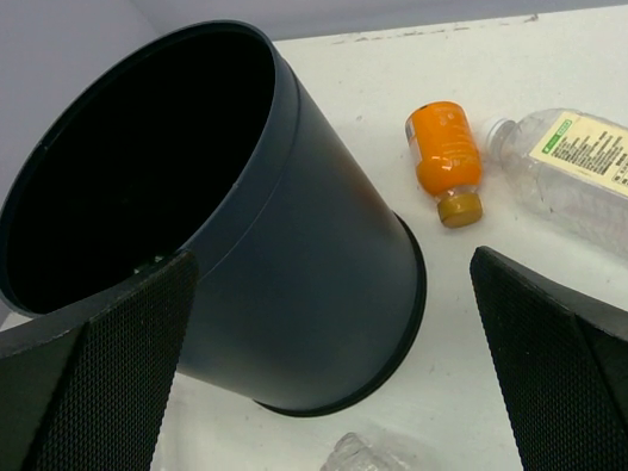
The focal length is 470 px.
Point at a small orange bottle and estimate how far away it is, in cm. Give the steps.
Position in the image: (443, 149)
Opposite edges: (430, 103), (464, 224)
Size in pixels = sqrt((464 - 430)^2 + (224 - 103)^2) = 126 px
True size ≈ 12.2 cm
Distance from the camera = focal length * true size / size in pixels = 470 * 12.2 / 126 = 45.5 cm
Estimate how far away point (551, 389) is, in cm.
9.5
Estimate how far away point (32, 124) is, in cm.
74.4
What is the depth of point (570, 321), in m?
0.087
